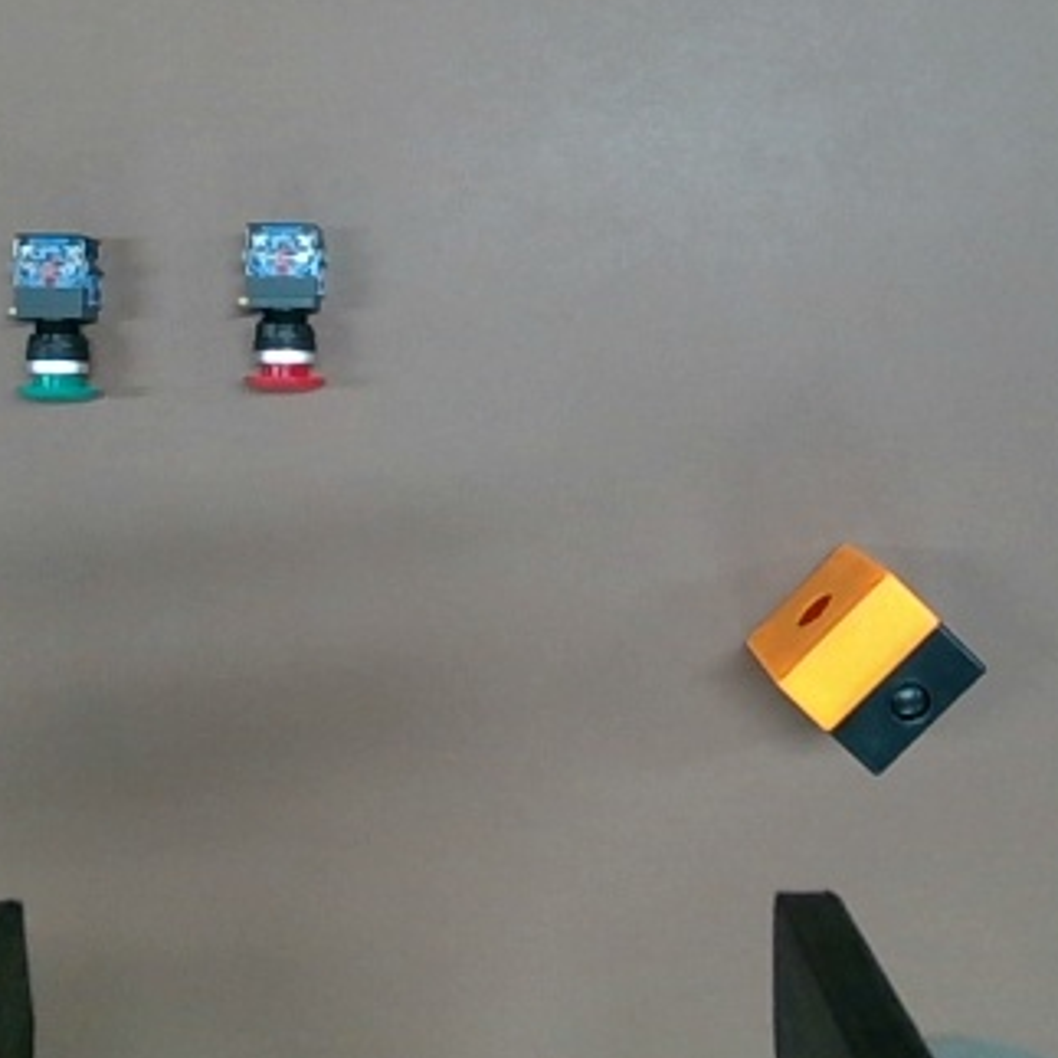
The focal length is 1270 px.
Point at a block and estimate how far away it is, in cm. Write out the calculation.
Position in the image: (853, 646)
Opposite edges: (795, 589), (927, 721)
Span in the image = sqrt((927 - 795)^2 + (721 - 589)^2) = 187 px
Physical span ≈ 9.0 cm
Distance = focal length * physical span / span in the image = 1270 * 9.0 / 187 = 61.1 cm
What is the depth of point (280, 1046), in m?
0.68
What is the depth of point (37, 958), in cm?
67.7
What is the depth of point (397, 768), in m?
0.66
